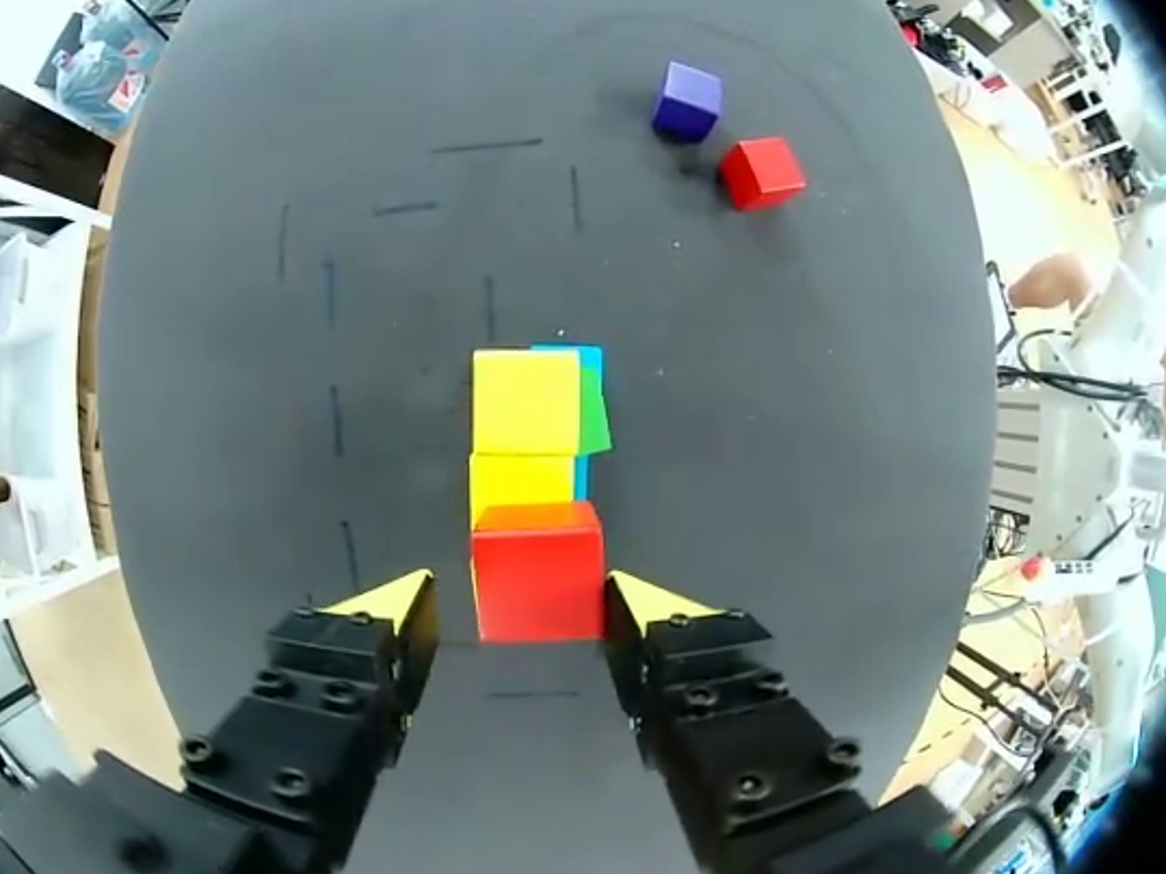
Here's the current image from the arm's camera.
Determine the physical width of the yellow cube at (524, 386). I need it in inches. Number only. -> 1.2
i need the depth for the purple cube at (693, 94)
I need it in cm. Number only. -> 18.0
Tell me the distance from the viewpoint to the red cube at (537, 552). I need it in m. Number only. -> 0.099
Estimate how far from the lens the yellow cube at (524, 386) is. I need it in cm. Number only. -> 13.1
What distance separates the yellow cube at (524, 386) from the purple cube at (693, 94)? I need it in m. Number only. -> 0.184
